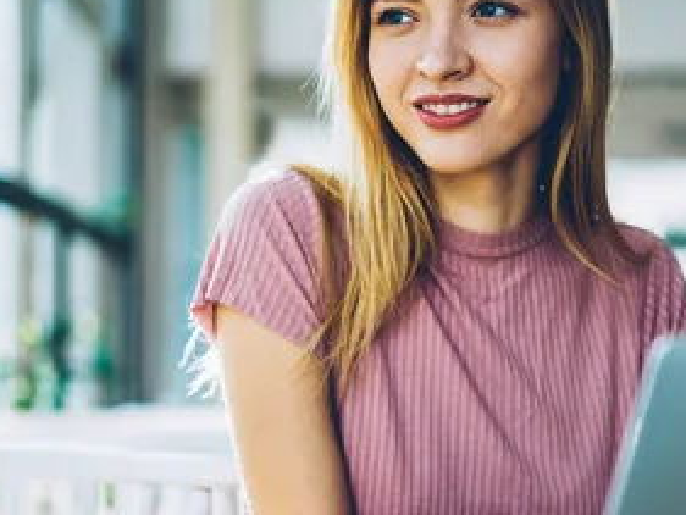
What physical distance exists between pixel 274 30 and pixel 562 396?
4692mm

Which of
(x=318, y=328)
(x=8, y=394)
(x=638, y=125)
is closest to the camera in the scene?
(x=318, y=328)

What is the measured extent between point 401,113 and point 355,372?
0.24 m

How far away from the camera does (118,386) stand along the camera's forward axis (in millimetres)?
5593

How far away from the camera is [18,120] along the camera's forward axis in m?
3.80

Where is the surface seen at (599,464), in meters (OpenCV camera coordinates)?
(0.23, 0.18, 1.28)

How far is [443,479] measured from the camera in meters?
1.26

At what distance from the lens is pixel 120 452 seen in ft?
5.35

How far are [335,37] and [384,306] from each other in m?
0.26

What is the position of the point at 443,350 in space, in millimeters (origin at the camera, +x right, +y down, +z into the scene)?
(89, 82, 1297)

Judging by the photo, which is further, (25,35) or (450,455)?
(25,35)

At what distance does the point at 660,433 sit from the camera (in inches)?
24.0

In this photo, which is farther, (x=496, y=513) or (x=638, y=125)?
(x=638, y=125)

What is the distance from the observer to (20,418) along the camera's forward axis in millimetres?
3277

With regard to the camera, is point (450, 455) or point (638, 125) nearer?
point (450, 455)

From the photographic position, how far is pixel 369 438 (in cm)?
126

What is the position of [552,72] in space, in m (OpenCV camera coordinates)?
(0.19, -0.17, 1.35)

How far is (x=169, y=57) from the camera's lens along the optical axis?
5.88 metres

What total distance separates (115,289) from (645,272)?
166 inches

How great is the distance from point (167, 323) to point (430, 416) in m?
4.62

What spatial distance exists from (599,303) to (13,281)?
2675mm

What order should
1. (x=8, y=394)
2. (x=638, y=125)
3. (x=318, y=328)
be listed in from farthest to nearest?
(x=638, y=125), (x=8, y=394), (x=318, y=328)

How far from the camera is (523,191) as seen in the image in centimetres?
141
